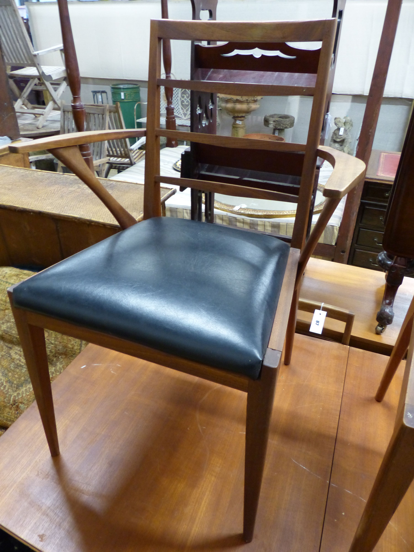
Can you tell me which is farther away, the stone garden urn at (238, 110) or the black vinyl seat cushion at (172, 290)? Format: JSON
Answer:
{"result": "stone garden urn"}
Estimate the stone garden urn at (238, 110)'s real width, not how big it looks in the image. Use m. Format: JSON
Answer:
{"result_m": 0.339}
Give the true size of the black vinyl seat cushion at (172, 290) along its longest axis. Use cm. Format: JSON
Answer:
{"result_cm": 54.7}
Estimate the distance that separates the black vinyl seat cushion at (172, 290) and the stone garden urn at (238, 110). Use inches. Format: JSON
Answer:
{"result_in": 129.8}
